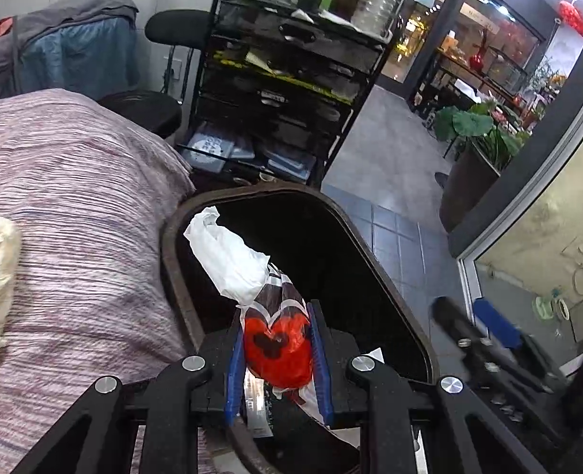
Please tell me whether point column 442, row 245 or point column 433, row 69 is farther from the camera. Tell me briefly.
Point column 433, row 69.
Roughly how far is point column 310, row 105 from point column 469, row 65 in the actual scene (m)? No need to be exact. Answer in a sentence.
That's roughly 3.9 m.
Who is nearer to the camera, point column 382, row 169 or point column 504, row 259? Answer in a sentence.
Point column 504, row 259 is nearer.
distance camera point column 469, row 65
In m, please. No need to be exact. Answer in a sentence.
I'd estimate 2.9 m.
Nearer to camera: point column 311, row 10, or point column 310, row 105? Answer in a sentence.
It looks like point column 311, row 10 is nearer.
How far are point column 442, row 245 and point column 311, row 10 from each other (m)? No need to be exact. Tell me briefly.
~1.5 m
